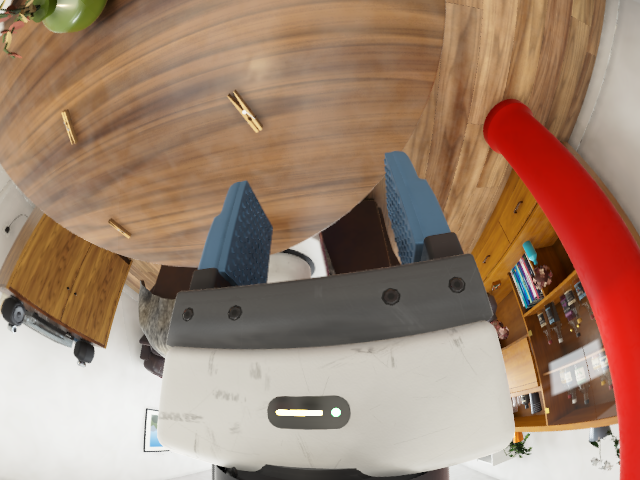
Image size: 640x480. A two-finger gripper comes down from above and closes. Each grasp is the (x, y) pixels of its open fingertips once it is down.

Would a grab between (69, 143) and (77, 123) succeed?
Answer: No

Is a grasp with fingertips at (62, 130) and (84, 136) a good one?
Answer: Yes

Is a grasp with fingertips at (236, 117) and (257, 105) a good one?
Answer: Yes

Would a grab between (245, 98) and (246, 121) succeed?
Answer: No

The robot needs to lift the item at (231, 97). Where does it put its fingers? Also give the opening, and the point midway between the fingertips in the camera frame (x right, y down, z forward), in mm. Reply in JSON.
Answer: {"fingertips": [[235, 116], [256, 104]], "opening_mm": 37, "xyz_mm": [-105, -183, 322]}

